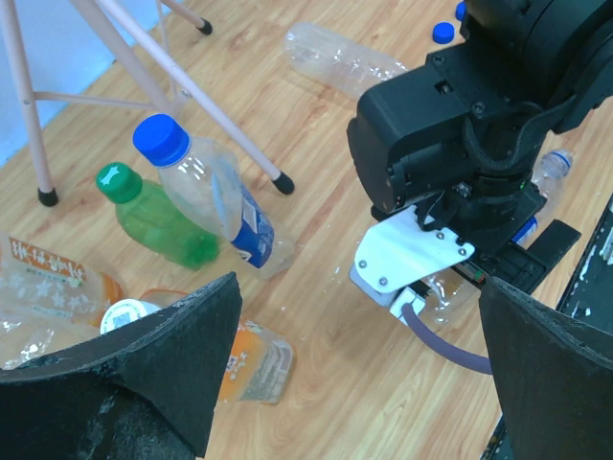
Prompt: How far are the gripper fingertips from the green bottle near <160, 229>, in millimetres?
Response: 300mm

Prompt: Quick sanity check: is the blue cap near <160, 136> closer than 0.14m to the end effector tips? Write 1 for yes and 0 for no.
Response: 0

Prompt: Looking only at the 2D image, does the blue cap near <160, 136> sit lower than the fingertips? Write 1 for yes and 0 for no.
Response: 0

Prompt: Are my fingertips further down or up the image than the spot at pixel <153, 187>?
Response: down

